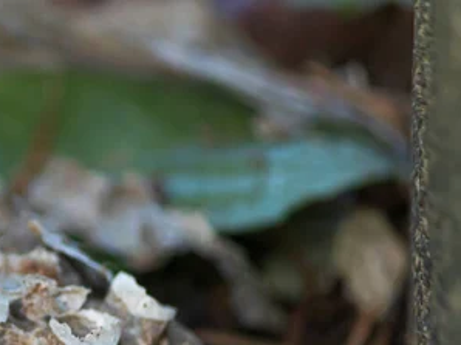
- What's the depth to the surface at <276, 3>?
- approximately 0.200 meters
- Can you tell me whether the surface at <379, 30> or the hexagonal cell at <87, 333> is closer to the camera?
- the hexagonal cell at <87, 333>
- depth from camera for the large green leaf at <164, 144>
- approximately 0.182 meters
